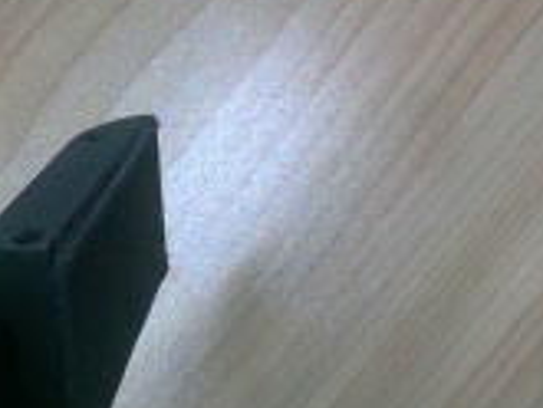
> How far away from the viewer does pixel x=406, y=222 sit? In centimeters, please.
15.0 centimeters
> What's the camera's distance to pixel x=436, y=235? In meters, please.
0.149 meters
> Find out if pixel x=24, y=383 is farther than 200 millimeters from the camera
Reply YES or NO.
NO
